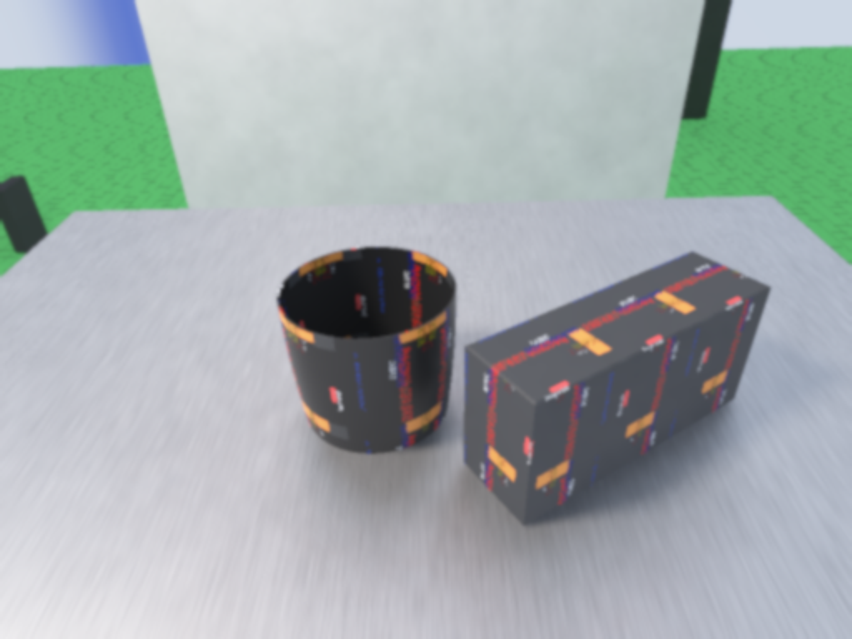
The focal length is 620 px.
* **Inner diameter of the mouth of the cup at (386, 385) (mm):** 80
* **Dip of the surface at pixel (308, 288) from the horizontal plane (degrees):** 89
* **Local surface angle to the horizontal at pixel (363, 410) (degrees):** 86
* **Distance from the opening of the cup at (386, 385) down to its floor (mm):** 66
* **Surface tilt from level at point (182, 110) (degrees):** 90
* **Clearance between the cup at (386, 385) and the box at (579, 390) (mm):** 20
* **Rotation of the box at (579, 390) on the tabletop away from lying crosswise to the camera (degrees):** 33
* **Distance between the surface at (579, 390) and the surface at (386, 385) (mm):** 82
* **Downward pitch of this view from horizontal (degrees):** 34
